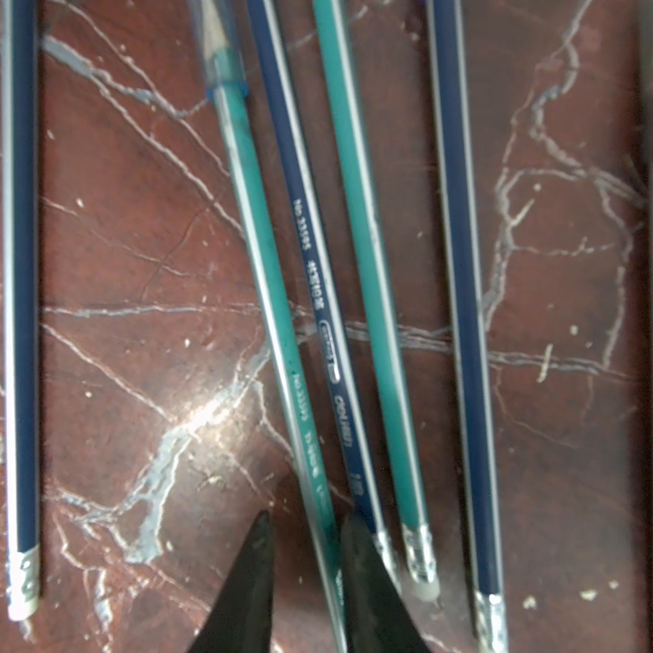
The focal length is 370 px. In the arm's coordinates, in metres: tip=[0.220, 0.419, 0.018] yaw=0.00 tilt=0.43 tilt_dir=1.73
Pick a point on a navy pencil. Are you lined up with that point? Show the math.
Navy pencil: at (317, 271)
Spot straight below the gripper: (308, 525)
Gap right in the picture ≈ 0.002 m
Gap up in the picture ≈ 0.062 m
Picture right, in the arm's axes = (cos(yaw), sin(yaw)) = (cos(0.00), sin(0.00)) = (1.000, 0.000)
Picture up, in the arm's axes = (-sin(yaw), cos(yaw)) = (0.000, 1.000)
Move = gap right * picture right + gap up * picture up = 0.002 * (1.000, 0.000) + 0.062 * (0.000, 1.000) = (0.002, 0.062) m
Goal = tip + move = (0.220, 0.419) + (0.002, 0.062) = (0.222, 0.481) m
Length of the move = sqrt(0.002^2 + 0.062^2) = 0.062 m
Lined up (within 0.02 m)? 0.062 >= 0.02, so no
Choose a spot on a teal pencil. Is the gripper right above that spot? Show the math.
Teal pencil: at (266, 271)
Spot straight below the gripper: (308, 525)
Gap right in the picture ≈ -0.010 m
Gap up in the picture ≈ 0.062 m
Picture right, in the arm's axes = (cos(yaw), sin(yaw)) = (cos(0.00), sin(0.00)) = (1.000, 0.000)
Picture up, in the arm's axes = (-sin(yaw), cos(yaw)) = (0.000, 1.000)
Move = gap right * picture right + gap up * picture up = -0.010 * (1.000, 0.000) + 0.062 * (0.000, 1.000) = (-0.010, 0.062) m
Goal = tip + move = (0.220, 0.419) + (-0.010, 0.062) = (0.210, 0.481) m
Length of the move = sqrt((-0.010)^2 + 0.062^2) = 0.063 m
Lined up (within 0.02 m)? 0.063 >= 0.02, so no
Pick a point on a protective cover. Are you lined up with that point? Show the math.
Protective cover: at (225, 68)
Spot straight below the gripper: (308, 525)
Gap right in the picture ≈ -0.020 m
Gap up in the picture ≈ 0.106 m
Picture right, in the arm's axes = (cos(yaw), sin(yaw)) = (cos(0.00), sin(0.00)) = (1.000, 0.000)
Picture up, in the arm's axes = (-sin(yaw), cos(yaw)) = (0.000, 1.000)
Move = gap right * picture right + gap up * picture up = -0.020 * (1.000, 0.000) + 0.106 * (0.000, 1.000) = (-0.020, 0.106) m
Goal = tip + move = (0.220, 0.419) + (-0.020, 0.106) = (0.200, 0.525) m
Length of the move = sqrt((-0.020)^2 + 0.106^2) = 0.108 m
Lined up (within 0.02 m)? 0.108 >= 0.02, so no
